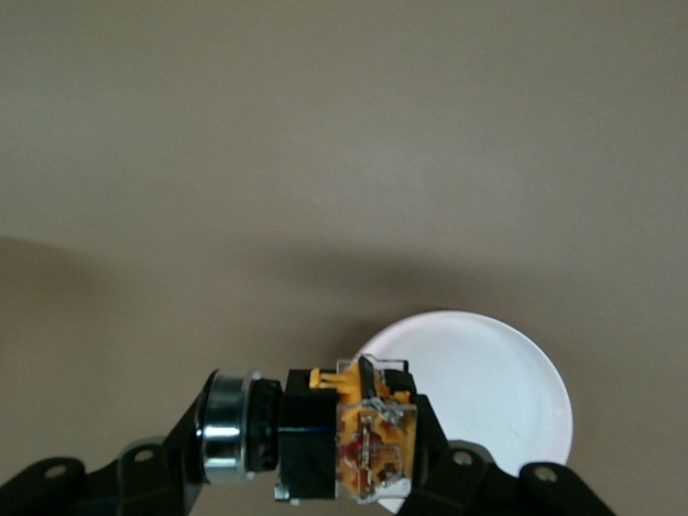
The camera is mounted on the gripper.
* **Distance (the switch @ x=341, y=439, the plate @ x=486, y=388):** 25.8 centimeters
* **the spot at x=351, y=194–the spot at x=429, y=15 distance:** 15.1 centimeters
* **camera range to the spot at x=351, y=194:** 35.1 centimeters
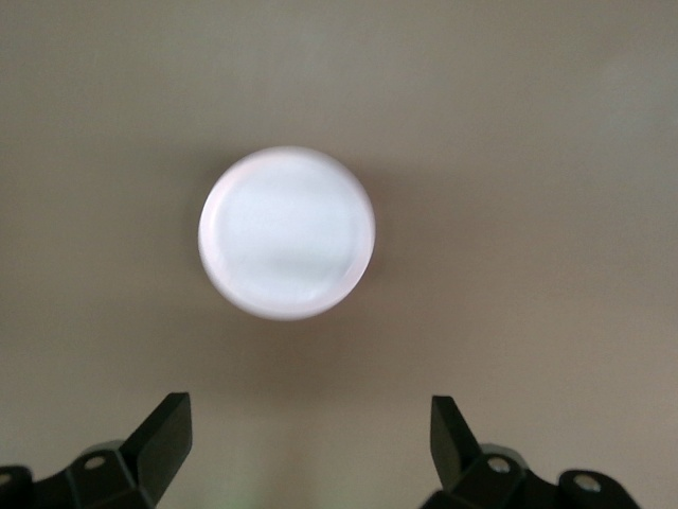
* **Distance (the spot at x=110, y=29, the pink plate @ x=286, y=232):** 25.3 centimeters
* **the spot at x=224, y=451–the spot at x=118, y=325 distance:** 22.0 centimeters
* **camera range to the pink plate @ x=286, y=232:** 45.3 centimeters
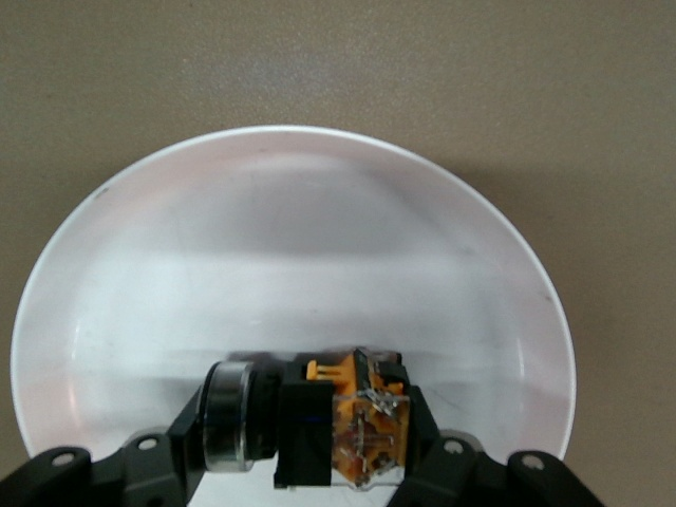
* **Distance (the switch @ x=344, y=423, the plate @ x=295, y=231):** 6.3 centimeters
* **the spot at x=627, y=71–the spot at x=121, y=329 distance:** 19.0 centimeters
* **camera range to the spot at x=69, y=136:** 13.5 centimeters
